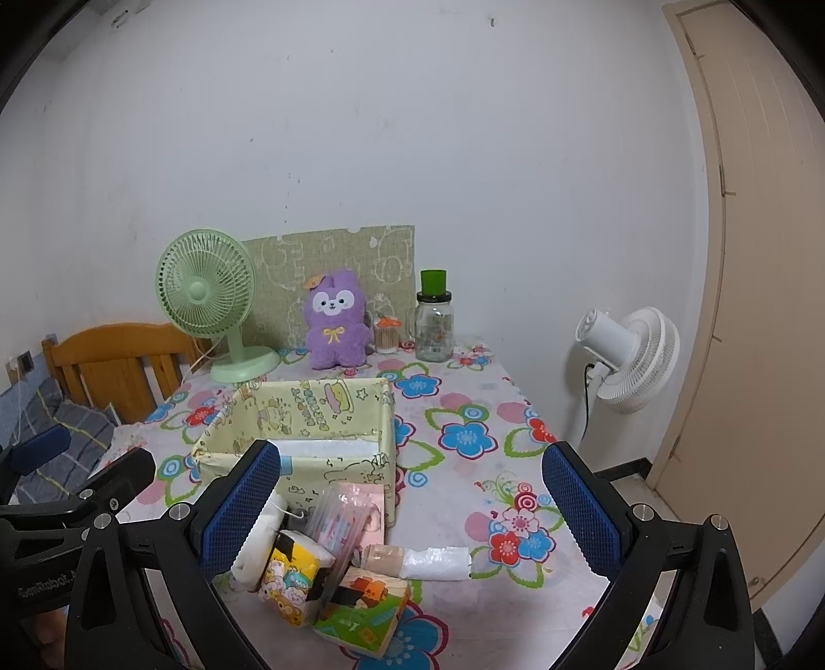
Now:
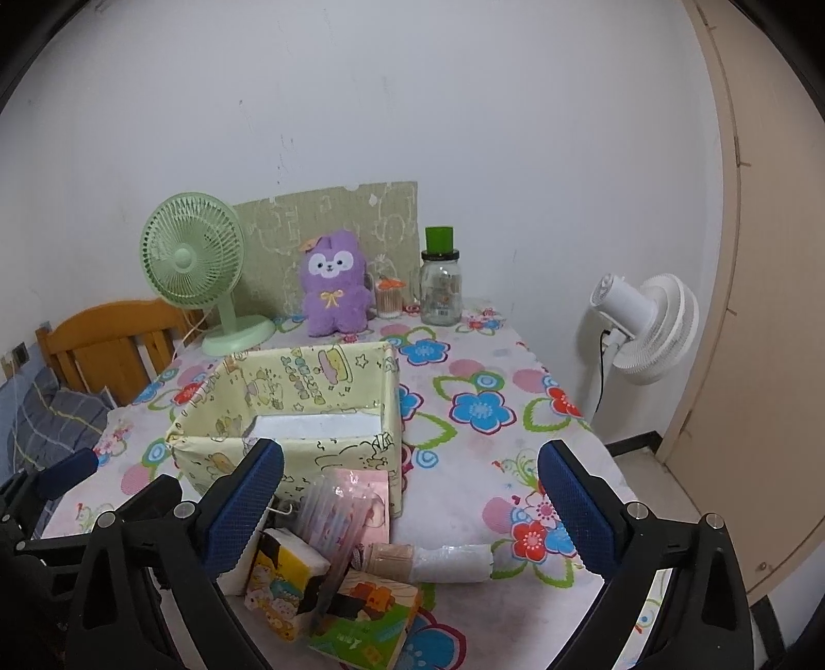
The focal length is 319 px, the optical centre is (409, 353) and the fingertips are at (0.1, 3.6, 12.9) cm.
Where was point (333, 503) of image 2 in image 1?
[338, 509]
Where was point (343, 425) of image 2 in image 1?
[344, 449]
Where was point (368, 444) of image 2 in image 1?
[368, 462]
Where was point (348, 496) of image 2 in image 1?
[351, 503]
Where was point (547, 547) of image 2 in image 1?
[520, 554]
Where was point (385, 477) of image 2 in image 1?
[382, 490]
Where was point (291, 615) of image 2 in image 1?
[300, 601]
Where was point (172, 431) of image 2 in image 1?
[198, 448]
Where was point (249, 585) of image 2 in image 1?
[264, 579]
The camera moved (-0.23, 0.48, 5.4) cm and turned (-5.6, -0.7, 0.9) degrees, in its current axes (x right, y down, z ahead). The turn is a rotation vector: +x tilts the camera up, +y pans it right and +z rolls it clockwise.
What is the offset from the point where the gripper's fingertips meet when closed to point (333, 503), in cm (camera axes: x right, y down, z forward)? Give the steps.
Match in image 1: (338, 509)
Lens distortion: too large to triangulate
Depth by eye ≈ 20.2 cm
Right of the camera ≈ -5.4 cm
Down from the camera ≈ 10.6 cm
From the fingertips = (right, down, depth) − fingertips = (-5.4, 10.6, 20.2) − (0.1, 3.6, 12.9) = (-5.5, 7.0, 7.3) cm
Would the fingertips close on that exact spot? no
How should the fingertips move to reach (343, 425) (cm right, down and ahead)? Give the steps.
Match in image 1: (344, 449)
Lens distortion: small
Corrected for the turn = (344, 449) rotated by (5.6, 0.7, -0.9) degrees = (351, 417)
Parallax in x = 351 − 343 = 8 px, too small to triangulate
Depth by eye ≈ 35.2 cm
Right of the camera ≈ -7.6 cm
Down from the camera ≈ 8.3 cm
From the fingertips = (right, down, depth) − fingertips = (-7.6, 8.3, 35.2) − (0.1, 3.6, 12.9) = (-7.7, 4.7, 22.3) cm
Would the fingertips close on that exact spot? no
